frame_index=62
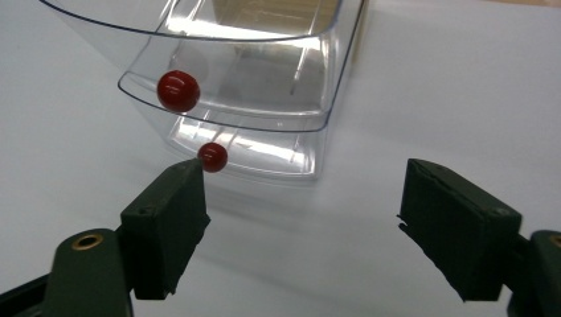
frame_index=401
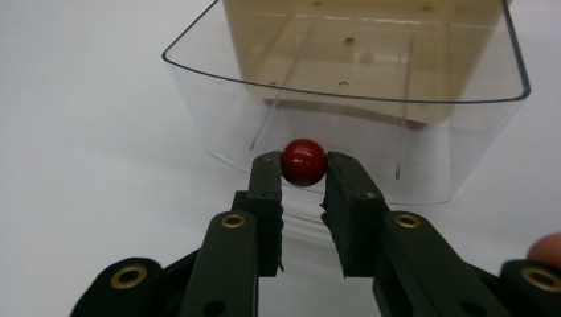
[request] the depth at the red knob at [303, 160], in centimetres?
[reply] 9.6 centimeters
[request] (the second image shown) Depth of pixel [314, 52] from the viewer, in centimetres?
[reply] 23.9 centimeters
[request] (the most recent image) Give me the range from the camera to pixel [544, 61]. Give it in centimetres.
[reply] 20.5 centimeters
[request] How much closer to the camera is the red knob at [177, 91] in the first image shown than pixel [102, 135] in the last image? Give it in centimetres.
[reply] 9.5 centimeters
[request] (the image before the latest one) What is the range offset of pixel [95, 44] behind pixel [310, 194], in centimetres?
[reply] 11.8 centimeters
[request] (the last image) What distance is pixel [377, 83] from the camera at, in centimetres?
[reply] 20.5 centimeters
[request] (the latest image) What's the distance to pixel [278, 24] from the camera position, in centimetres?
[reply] 25.2 centimeters
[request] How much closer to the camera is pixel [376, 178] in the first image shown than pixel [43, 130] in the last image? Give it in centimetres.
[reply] 3.5 centimeters
